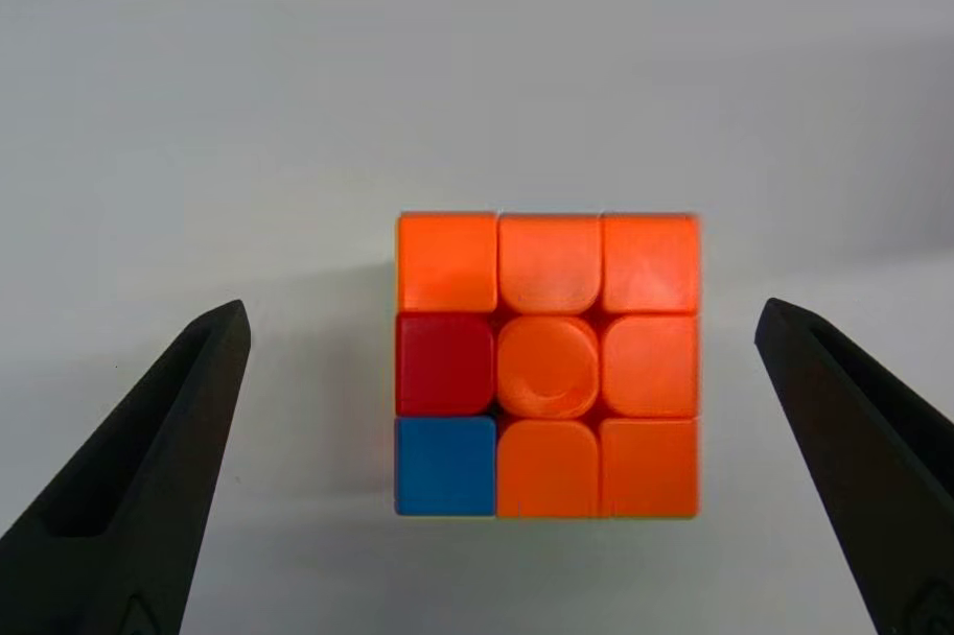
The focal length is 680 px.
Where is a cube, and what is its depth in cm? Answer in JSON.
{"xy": [548, 362], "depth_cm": 10.7}
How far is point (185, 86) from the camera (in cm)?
18.9
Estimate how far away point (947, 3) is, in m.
0.191
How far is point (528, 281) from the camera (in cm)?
10.7
